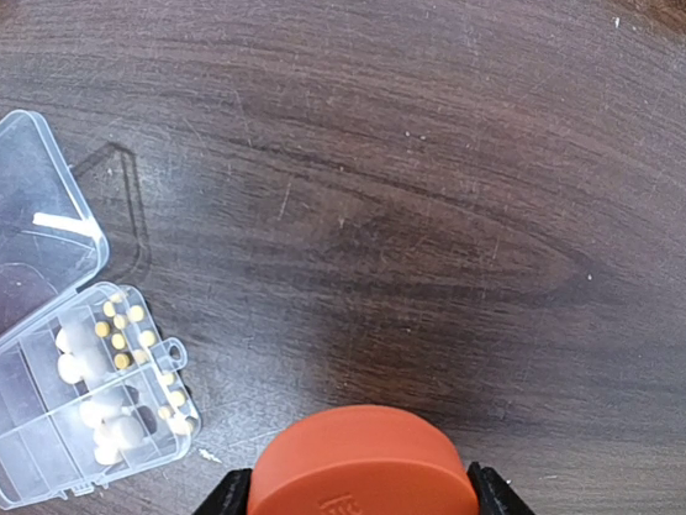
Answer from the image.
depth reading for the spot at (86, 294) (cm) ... 13.5
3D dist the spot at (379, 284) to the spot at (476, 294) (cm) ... 3.2
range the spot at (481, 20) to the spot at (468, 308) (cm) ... 10.4
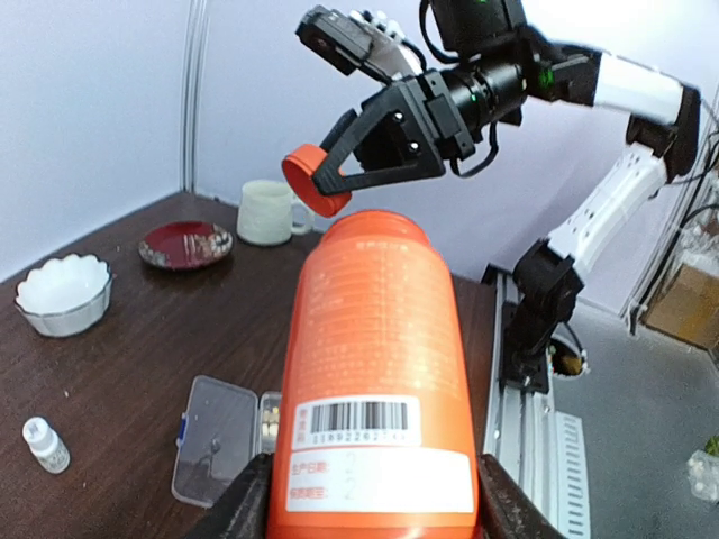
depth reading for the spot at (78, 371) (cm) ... 32.5
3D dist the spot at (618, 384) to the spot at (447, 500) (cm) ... 55.6
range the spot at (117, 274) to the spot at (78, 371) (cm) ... 19.6
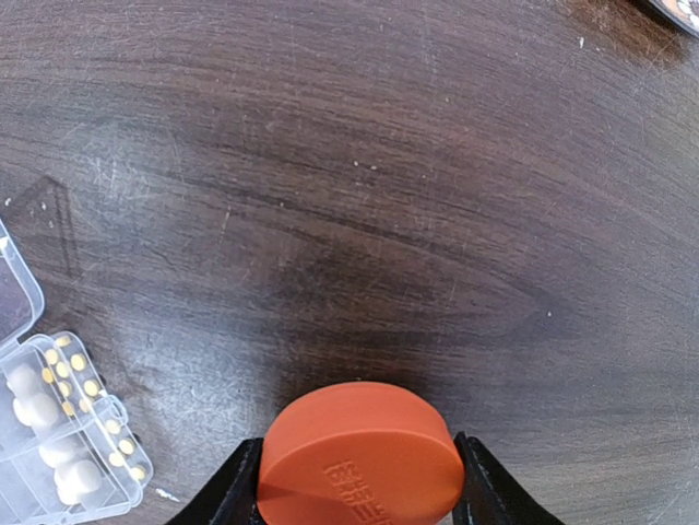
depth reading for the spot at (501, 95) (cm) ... 10.8
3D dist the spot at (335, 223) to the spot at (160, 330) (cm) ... 6.4
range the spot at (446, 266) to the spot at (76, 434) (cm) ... 14.0
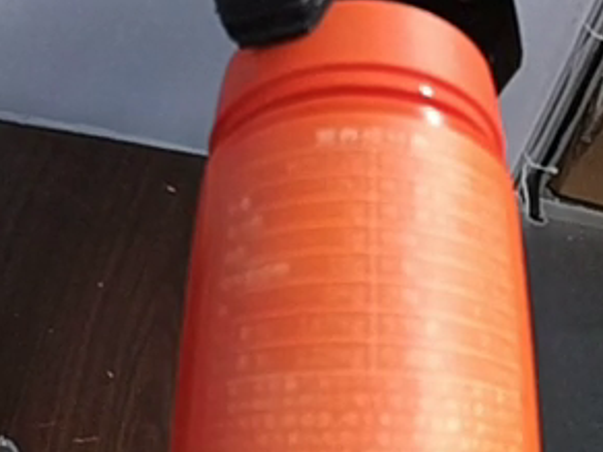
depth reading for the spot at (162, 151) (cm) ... 69.2
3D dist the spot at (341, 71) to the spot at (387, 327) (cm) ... 3.8
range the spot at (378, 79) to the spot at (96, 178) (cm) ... 57.7
